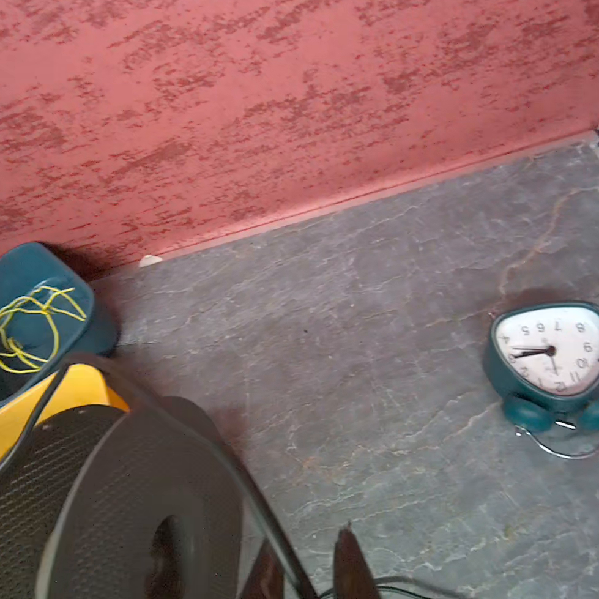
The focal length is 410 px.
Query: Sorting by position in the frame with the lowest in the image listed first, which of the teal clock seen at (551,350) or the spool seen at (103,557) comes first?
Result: the spool
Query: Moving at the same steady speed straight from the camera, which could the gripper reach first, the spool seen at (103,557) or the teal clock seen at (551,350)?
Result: the spool
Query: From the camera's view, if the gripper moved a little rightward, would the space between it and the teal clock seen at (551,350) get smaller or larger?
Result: smaller
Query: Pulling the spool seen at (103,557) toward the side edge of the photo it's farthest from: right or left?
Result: right
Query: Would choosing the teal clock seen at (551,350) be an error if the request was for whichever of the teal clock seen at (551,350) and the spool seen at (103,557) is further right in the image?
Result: no
